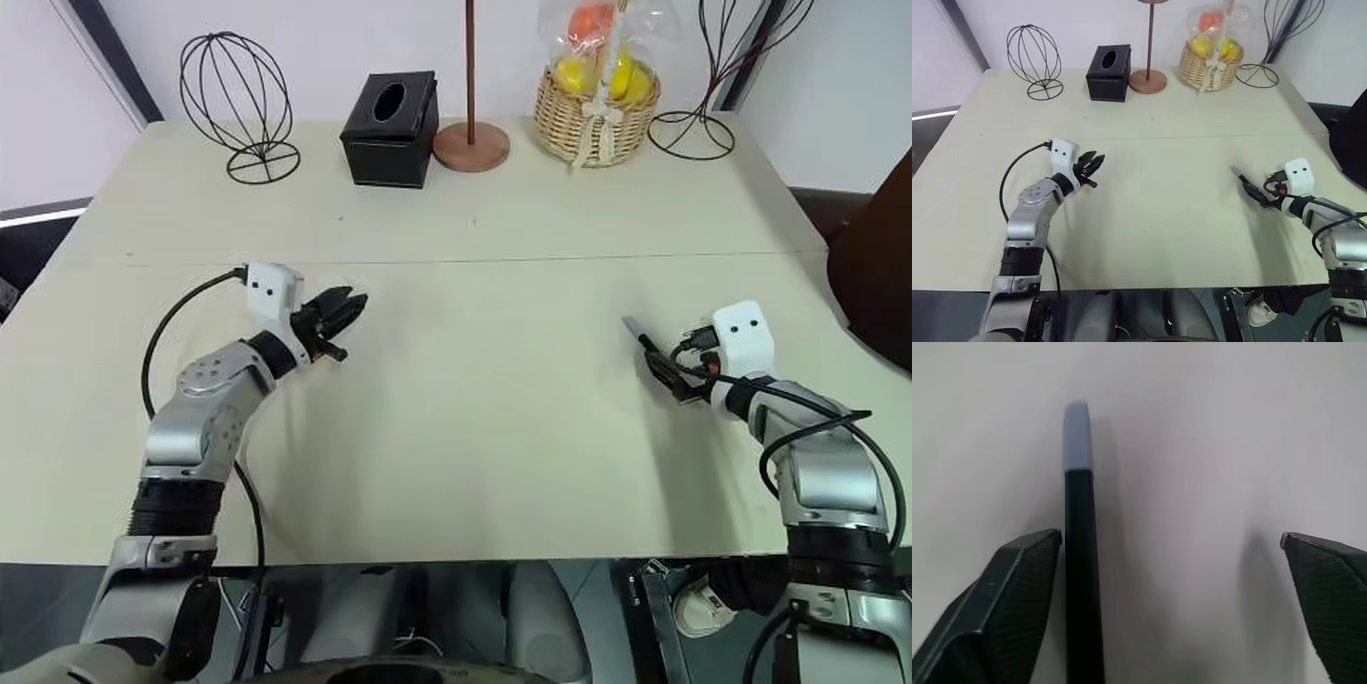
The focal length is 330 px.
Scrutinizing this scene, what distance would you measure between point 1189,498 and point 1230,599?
3.9 centimetres

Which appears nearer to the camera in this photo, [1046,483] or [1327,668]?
[1327,668]

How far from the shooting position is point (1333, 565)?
0.077 m

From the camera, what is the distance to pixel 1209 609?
0.104 meters

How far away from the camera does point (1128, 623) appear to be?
0.317 ft

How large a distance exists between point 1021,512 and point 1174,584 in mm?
56

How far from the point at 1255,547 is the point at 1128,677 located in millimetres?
62

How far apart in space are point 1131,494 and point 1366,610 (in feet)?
0.252

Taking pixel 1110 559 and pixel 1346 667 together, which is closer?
pixel 1346 667

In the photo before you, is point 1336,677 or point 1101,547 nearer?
point 1336,677

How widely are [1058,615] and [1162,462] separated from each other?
0.072 m

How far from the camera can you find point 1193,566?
0.110 m

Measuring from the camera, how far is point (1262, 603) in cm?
10.8

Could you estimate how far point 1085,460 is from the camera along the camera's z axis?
111 mm

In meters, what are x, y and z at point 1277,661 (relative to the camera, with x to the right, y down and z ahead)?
(0.042, 0.045, 0.100)

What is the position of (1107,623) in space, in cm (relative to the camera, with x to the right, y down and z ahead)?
(-0.9, 3.2, 9.5)

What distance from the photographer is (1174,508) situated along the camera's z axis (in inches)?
4.77

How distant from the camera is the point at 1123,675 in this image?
8.8 cm

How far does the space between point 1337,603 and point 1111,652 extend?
58mm

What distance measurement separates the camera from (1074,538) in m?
0.096

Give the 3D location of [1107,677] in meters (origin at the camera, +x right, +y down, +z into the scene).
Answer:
(-0.009, 0.044, 0.087)
